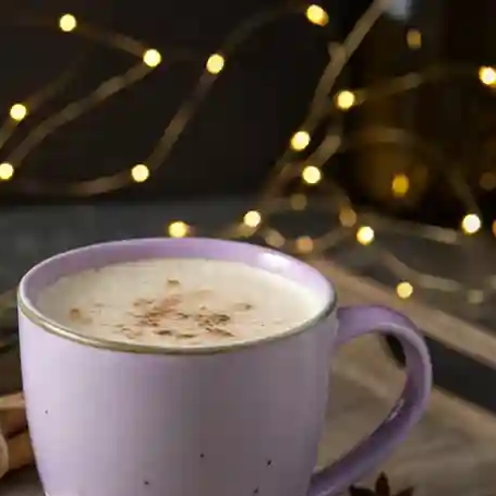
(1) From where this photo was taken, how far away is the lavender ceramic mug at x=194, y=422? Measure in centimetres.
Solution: ~64.7 cm.
